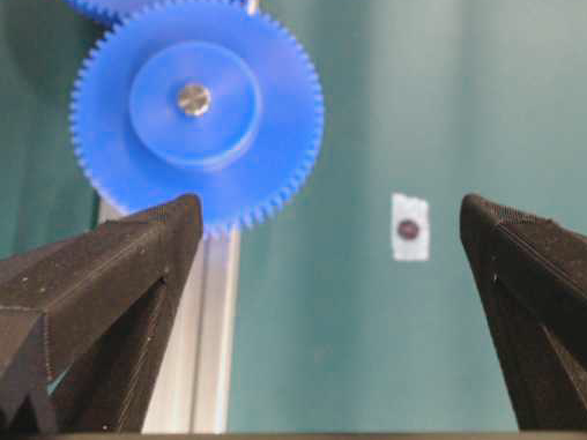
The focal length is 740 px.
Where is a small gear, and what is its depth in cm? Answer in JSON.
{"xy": [197, 97], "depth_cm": 29.1}
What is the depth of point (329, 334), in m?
0.349
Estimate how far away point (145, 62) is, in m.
0.304
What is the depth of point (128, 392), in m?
0.128
